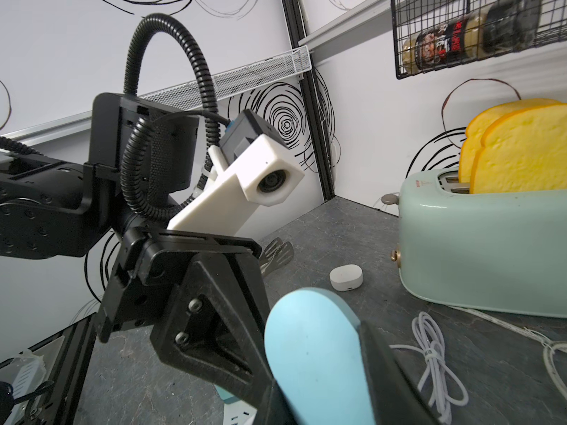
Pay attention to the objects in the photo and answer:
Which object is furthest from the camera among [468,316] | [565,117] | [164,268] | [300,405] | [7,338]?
[7,338]

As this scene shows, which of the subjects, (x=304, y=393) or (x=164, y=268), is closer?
(x=304, y=393)

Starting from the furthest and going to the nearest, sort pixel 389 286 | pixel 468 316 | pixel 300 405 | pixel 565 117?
pixel 389 286 > pixel 468 316 > pixel 565 117 > pixel 300 405

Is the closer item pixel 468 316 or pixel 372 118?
pixel 468 316

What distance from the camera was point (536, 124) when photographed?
9.51 inches

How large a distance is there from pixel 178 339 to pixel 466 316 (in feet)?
1.213

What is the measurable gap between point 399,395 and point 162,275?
0.111 metres

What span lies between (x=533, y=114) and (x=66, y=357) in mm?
812

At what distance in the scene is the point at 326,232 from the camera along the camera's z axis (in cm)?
62.4

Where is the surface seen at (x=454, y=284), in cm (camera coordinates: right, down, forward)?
(22.9, 9.0, 31.2)

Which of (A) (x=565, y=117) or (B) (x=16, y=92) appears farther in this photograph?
(B) (x=16, y=92)

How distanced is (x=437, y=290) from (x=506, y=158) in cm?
17.6

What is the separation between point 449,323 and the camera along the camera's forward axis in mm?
320

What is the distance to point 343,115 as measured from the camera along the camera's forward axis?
0.657 m

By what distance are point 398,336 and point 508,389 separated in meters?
0.111

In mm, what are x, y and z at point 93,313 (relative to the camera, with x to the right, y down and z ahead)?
(-454, 225, 585)

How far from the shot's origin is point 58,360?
48.0cm

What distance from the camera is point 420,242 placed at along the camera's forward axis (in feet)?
1.023

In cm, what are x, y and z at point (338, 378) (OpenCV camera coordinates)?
(1.7, 4.8, 7.4)

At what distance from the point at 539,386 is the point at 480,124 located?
0.282 m

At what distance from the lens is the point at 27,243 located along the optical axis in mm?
159

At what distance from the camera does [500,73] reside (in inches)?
13.48

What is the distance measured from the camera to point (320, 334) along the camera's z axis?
79mm
